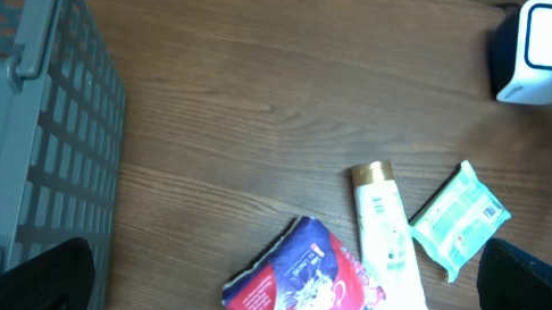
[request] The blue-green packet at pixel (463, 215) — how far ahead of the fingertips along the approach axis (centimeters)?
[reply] 28.9 cm
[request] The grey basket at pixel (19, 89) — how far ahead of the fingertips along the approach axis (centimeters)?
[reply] 12.4 cm
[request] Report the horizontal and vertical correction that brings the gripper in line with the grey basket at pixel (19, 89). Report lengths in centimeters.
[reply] left 14.7 cm; up 0.2 cm
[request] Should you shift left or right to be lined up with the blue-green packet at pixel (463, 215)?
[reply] right
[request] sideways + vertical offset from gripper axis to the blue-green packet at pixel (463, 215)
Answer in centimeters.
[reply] right 22.6 cm; down 22.1 cm
